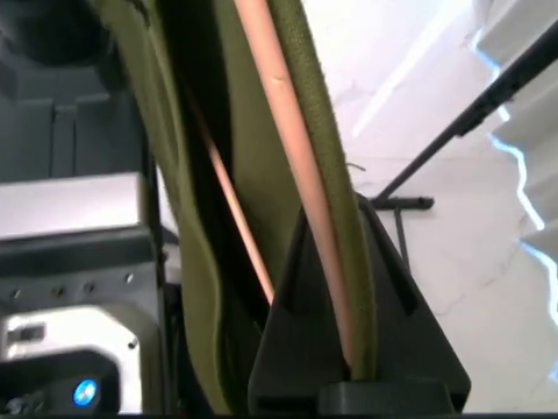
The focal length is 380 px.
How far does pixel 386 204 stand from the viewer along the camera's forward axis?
1166 millimetres

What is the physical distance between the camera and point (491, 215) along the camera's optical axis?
1237 millimetres

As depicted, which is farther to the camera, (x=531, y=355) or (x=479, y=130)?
(x=479, y=130)

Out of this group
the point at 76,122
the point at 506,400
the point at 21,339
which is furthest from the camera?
the point at 506,400

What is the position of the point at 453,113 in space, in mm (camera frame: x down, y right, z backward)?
(-356, 648, -1352)

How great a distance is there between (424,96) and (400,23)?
0.336m

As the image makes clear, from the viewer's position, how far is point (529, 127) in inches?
48.39

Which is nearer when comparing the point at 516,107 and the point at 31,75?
the point at 31,75

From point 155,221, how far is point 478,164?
1.266 m

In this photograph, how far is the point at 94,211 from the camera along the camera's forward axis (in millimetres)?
335

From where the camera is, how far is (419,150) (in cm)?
128.0

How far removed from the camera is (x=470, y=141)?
1.324m

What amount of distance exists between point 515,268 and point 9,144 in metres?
1.342

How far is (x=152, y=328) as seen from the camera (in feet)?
1.094

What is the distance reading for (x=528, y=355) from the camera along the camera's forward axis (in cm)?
109.5

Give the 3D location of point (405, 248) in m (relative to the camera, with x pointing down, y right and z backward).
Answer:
(0.121, 0.393, -1.150)

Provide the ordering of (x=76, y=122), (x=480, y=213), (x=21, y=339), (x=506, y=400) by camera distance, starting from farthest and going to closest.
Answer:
(x=480, y=213), (x=506, y=400), (x=76, y=122), (x=21, y=339)

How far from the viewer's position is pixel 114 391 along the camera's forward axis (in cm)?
30.9

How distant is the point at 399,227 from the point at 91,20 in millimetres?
1015

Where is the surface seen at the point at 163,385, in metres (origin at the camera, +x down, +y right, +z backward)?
(0.150, -0.098, -0.326)

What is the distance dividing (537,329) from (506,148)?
2.090 feet

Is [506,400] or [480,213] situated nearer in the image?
[506,400]

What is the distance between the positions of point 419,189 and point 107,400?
1.128 meters
